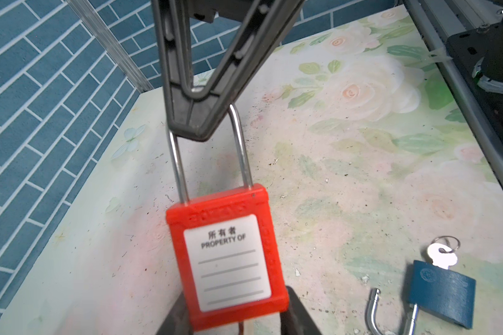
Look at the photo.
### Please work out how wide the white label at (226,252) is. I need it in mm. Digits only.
27

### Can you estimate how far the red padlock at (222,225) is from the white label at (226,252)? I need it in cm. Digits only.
0.9

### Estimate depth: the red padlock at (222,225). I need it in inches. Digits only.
3.0

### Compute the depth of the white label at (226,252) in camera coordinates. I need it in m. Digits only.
0.077

